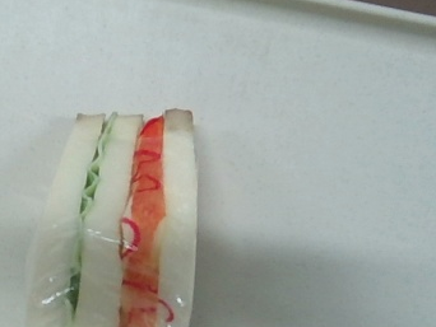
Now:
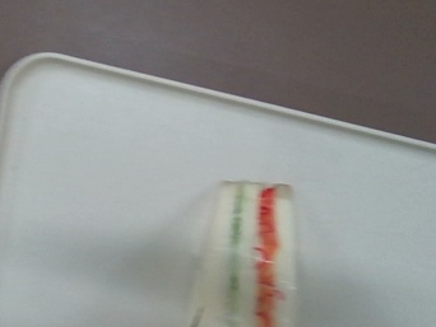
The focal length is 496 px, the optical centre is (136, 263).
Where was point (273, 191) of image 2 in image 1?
[160, 123]
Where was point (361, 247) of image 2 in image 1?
[314, 203]
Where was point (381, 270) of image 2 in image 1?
[349, 238]
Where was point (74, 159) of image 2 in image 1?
out of view
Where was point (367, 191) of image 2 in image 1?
[316, 108]
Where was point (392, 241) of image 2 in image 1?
[361, 189]
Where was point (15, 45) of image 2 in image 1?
out of view
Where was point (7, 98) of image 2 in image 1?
out of view
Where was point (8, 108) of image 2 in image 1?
out of view
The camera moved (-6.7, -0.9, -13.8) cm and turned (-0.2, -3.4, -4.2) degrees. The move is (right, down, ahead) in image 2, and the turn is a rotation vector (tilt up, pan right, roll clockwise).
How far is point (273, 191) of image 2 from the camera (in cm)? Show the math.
Match in image 1: (160, 123)
Lens distortion: small
With the camera's turn undone = (160, 123) rotated by (0.2, 3.4, 4.2) degrees = (200, 124)
Shift in x = 200 - 273 = -73 px
Pixels from centre = 200 - 136 = 64 px
Depth = (focal length * move right - pixels from centre * move ahead) / shift = (496 * (-6.7) - 64 * (-13.8)) / (-73) = (-3323.2 - (-883.2)) / (-73) = -2440 / (-73) = 33.4 cm
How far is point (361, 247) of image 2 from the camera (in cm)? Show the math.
Match in image 1: (314, 203)
Lens distortion: small
With the camera's turn undone = (314, 203) rotated by (0.2, 3.4, 4.2) degrees = (352, 214)
Shift in y = 214 - 247 = -33 px
Pixels from centre = 214 - 263 = -49 px
Depth = (focal length * move down - pixels from centre * move ahead) / shift = (496 * (-0.9) - (-49) * (-13.8)) / (-33) = (-446.4 - 676.2) / (-33) = -1122.6 / (-33) = 34.0 cm
